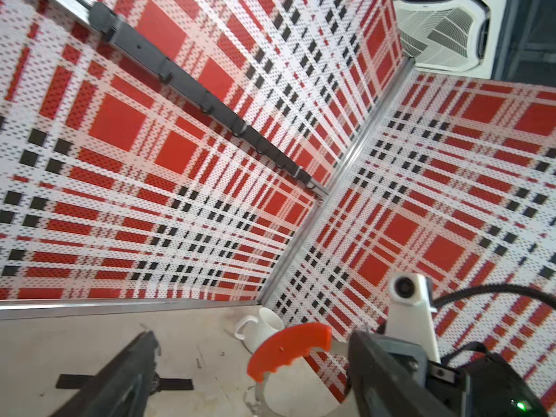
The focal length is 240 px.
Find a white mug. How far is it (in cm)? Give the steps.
Position in the image: (269, 325)
Opposite edges: (242, 339), (275, 313)
Apparent size = sqrt((275 - 242)^2 + (339 - 313)^2) = 42 px
True size: about 11.5 cm
Depth = focal length * true size / apparent size = 240 * 11.5 / 42 = 65.7 cm
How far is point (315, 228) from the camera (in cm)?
88.8
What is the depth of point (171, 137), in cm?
46.6
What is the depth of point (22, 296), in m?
0.451
